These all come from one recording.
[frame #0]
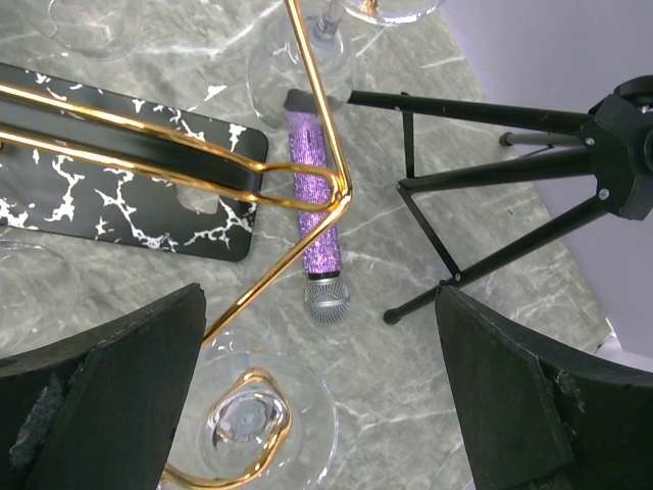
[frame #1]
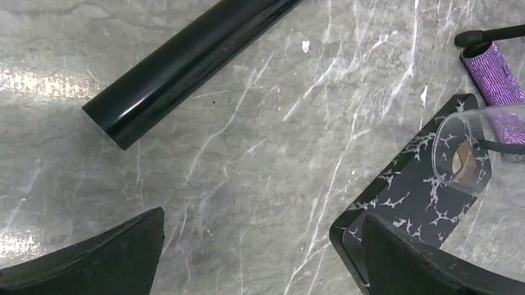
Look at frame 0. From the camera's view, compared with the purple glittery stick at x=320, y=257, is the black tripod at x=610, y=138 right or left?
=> Right.
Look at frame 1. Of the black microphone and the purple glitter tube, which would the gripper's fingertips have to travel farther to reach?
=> The purple glitter tube.
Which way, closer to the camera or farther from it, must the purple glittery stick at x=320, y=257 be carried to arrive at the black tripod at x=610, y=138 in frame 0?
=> Closer.
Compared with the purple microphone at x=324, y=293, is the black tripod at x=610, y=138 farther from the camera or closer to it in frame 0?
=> Closer.
